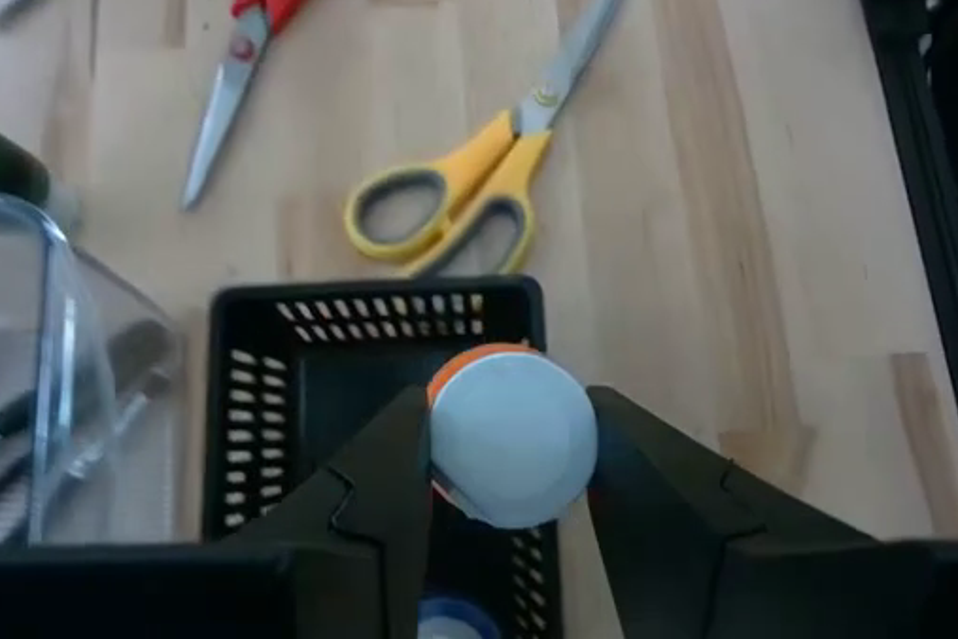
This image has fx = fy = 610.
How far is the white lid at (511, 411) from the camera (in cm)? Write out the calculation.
Physical span ≈ 3.0 cm
Edges: (507, 342), (518, 529)
Span in pixels = √((518 - 507)² + (529 - 342)²) = 187 px
Distance = focal length · physical span / span in pixels = 610 · 3.0 / 187 = 9.8 cm
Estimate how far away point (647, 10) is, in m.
0.28
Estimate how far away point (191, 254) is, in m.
0.27
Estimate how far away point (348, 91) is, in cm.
28.0
